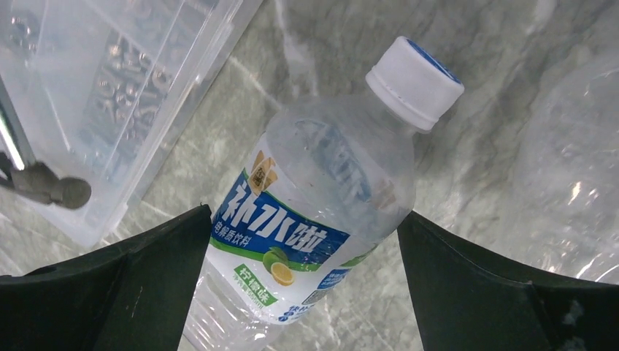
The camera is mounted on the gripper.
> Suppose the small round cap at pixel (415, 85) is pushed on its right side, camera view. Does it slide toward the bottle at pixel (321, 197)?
Yes
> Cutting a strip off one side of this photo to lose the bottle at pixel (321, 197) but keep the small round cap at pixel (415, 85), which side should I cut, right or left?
Left
